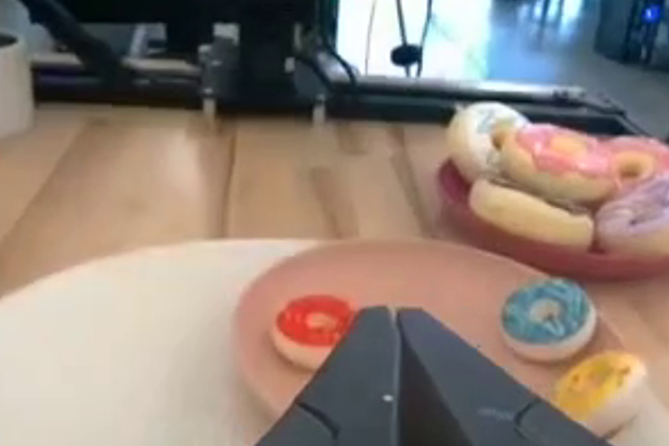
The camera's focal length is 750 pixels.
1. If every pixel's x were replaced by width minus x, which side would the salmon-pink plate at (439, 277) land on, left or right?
left
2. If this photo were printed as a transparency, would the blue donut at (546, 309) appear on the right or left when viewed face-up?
right
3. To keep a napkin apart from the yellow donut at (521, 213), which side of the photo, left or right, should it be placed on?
left
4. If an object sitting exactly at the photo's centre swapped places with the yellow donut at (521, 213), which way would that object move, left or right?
right
